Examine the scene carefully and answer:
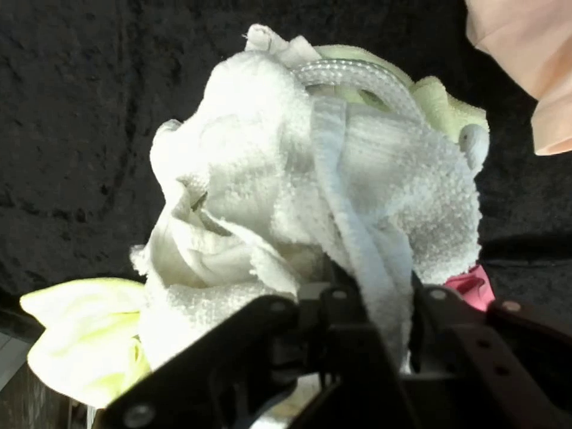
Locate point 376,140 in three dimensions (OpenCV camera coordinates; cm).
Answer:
(3.4, -2.8, 16.6)

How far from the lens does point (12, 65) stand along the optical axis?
0.326 meters

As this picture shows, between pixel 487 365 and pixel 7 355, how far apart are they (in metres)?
1.323

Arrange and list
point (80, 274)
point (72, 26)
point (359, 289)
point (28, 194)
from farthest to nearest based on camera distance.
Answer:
point (80, 274) → point (28, 194) → point (72, 26) → point (359, 289)

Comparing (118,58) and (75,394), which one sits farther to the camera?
(75,394)

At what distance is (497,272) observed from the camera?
355 millimetres

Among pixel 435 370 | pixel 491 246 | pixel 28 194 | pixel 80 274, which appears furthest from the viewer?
pixel 80 274

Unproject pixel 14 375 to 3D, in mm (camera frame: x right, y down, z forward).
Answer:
(-701, 415, 1125)

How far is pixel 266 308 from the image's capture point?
0.386ft

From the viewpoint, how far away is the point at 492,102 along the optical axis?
295 millimetres

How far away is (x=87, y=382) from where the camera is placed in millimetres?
394

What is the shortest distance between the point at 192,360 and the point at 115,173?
29.2 cm

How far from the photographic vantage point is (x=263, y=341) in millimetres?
105

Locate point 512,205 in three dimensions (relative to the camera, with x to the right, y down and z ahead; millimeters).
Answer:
(169, -7, 326)

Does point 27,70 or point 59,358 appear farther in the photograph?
point 59,358

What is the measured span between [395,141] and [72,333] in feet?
1.188

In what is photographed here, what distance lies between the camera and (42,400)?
58.10 inches

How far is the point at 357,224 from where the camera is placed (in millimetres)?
144

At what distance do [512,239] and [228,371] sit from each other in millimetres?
308

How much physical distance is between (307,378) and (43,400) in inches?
67.09

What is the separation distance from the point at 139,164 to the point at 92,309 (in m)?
0.150

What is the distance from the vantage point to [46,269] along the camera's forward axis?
41.0 centimetres
